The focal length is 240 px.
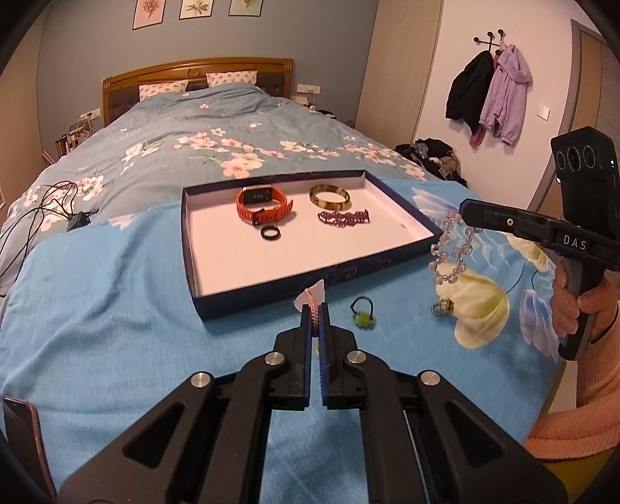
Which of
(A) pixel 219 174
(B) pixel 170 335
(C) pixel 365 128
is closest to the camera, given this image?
(B) pixel 170 335

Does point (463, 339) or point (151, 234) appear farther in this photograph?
point (151, 234)

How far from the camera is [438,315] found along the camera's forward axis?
0.216 meters

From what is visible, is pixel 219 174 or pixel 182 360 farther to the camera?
pixel 219 174

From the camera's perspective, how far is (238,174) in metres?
0.506

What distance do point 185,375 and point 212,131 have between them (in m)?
0.882

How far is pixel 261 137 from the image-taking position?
87.3cm

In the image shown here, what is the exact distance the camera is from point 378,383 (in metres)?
0.064

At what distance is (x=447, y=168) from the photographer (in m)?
1.469

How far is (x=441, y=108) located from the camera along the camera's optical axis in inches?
58.18

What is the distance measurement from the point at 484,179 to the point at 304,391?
1841mm

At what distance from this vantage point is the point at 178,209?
0.286m

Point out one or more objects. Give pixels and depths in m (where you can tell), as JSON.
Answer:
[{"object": "clear bead bracelet", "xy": [451, 248]}, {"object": "tray", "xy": [271, 288], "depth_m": 0.189}, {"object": "pink braided bracelet", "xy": [311, 300]}]

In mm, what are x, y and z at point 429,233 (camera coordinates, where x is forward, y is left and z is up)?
(302, -162, 22)

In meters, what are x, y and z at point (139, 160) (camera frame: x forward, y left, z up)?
(0.507, 0.487, 0.252)

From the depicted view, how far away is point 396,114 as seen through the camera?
192.5 cm

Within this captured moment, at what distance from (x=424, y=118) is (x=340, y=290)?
207.2 cm

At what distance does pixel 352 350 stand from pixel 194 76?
2.291 m
